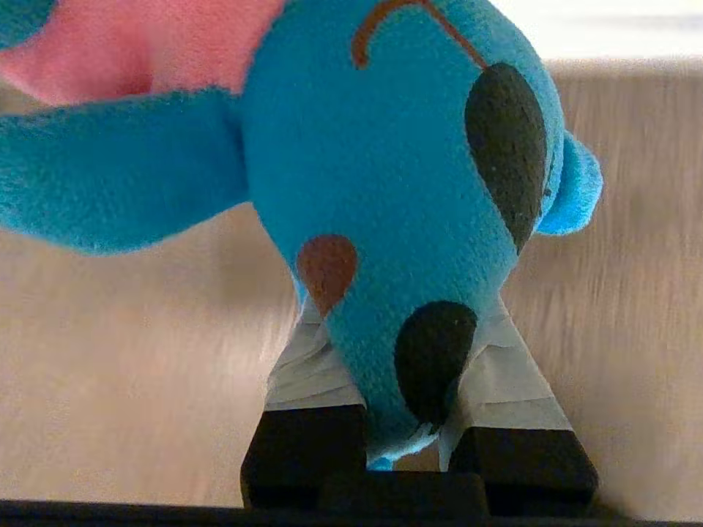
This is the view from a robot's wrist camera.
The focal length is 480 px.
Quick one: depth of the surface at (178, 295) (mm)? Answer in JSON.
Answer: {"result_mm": 530}
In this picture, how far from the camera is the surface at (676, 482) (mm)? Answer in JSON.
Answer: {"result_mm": 790}
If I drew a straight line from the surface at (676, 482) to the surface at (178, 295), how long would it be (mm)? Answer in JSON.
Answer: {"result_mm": 854}
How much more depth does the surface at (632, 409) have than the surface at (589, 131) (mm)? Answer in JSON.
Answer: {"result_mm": 205}
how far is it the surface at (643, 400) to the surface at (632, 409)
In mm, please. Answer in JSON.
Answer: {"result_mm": 22}
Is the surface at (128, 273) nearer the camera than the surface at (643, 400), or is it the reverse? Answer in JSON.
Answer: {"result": "surface at (128, 273)"}
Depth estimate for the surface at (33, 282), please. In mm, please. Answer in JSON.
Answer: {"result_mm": 491}
